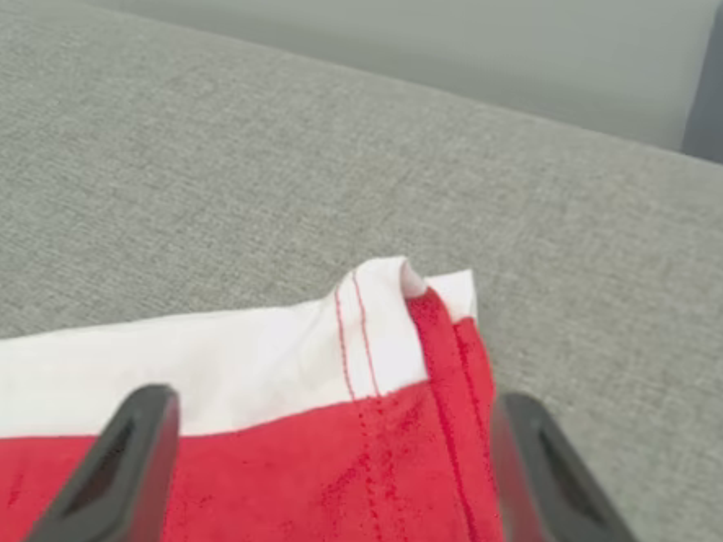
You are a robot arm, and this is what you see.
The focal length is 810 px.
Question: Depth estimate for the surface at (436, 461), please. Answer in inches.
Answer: Its depth is about 6.3 inches.

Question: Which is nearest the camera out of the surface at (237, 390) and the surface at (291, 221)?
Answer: It's the surface at (237, 390).

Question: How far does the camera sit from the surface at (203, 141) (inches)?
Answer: That's 9.8 inches.

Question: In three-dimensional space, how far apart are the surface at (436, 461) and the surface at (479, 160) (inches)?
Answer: Roughly 4.1 inches.

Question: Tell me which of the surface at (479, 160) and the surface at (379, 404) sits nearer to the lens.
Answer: Closer: the surface at (379, 404)

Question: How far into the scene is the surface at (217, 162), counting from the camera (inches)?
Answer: That's 9.5 inches.

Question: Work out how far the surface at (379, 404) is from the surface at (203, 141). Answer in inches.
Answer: ~4.6 inches

